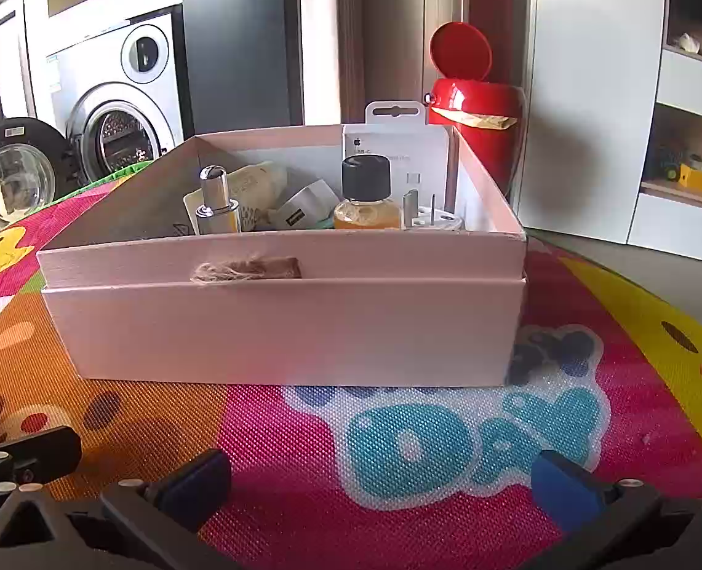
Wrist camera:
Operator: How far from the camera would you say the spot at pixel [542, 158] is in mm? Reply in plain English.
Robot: The camera is 1438 millimeters from the spot at pixel [542, 158].
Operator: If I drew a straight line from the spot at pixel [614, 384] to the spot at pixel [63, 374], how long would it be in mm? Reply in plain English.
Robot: Around 263 millimeters, point to point.
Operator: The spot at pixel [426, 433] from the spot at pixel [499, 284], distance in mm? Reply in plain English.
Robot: About 60 millimeters, straight-line.
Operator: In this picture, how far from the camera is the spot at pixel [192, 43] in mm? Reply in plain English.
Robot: It's roughly 1104 millimeters from the lens.
